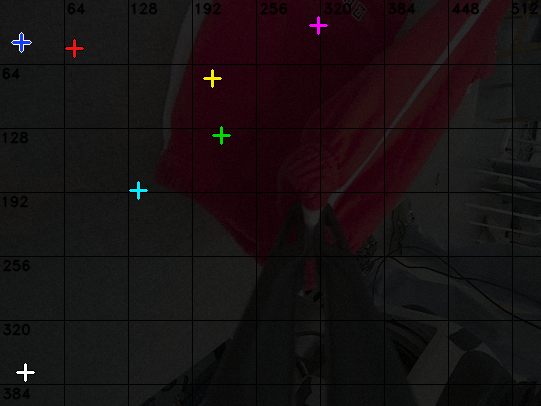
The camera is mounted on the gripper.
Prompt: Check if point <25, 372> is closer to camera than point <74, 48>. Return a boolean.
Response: False

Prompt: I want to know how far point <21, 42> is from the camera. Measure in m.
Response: The depth is 0.122 m.

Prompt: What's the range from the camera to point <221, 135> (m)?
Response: I'd say 0.185 m.

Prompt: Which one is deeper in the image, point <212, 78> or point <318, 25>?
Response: Point <318, 25> lies farther out.

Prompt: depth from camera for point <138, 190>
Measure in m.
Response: About 0.168 m.

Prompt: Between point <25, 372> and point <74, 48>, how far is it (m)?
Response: Roughly 0.174 m.

